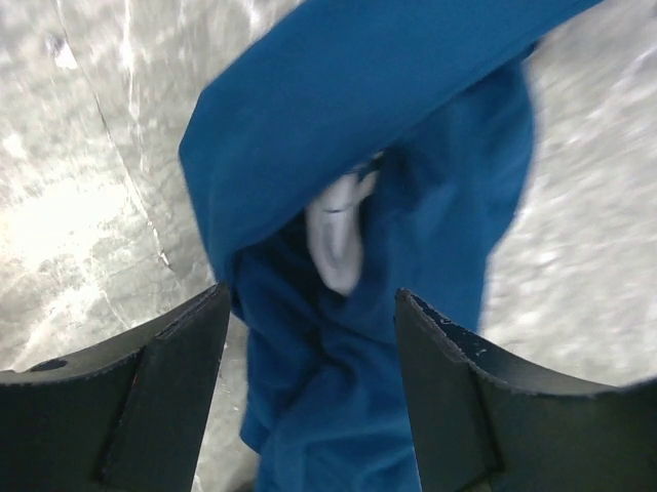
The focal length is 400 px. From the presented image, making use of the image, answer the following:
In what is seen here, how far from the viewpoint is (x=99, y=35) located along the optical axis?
18.7cm

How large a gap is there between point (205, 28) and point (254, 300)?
0.14 meters

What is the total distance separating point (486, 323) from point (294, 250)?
0.16m

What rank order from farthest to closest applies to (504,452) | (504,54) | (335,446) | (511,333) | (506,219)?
(511,333) > (506,219) > (335,446) > (504,54) > (504,452)

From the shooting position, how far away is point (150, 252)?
202 millimetres

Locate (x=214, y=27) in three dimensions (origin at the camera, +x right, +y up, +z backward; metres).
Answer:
(-0.058, 0.114, -0.204)

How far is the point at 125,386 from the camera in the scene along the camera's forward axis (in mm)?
75

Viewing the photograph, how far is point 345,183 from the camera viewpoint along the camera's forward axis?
6.80 inches

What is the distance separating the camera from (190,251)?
0.21 meters

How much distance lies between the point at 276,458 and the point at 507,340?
0.18 meters

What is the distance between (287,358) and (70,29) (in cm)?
18.4

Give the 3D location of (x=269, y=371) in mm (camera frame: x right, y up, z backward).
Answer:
(-28, -60, -196)

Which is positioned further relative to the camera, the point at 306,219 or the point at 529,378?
the point at 306,219

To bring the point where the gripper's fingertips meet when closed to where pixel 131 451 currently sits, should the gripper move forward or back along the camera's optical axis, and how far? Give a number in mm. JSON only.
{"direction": "back", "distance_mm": 71}

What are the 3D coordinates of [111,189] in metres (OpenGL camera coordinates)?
(-0.105, 0.029, -0.194)

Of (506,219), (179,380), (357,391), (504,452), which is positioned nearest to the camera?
(504,452)

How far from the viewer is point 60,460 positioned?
61 millimetres

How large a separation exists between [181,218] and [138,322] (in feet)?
0.19

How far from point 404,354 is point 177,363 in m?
0.07

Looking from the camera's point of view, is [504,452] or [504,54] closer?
[504,452]

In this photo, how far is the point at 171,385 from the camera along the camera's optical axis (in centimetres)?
9.7

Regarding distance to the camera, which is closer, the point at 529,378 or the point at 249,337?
the point at 529,378

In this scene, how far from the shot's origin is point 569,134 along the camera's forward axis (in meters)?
0.29

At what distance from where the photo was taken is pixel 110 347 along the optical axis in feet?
0.28

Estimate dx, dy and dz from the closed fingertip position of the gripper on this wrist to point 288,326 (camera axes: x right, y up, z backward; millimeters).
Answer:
(-13, -20, -45)

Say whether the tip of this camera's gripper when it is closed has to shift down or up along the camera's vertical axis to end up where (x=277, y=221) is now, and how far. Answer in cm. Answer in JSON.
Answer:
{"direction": "up", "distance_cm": 2.9}

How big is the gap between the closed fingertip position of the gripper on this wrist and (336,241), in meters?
0.04
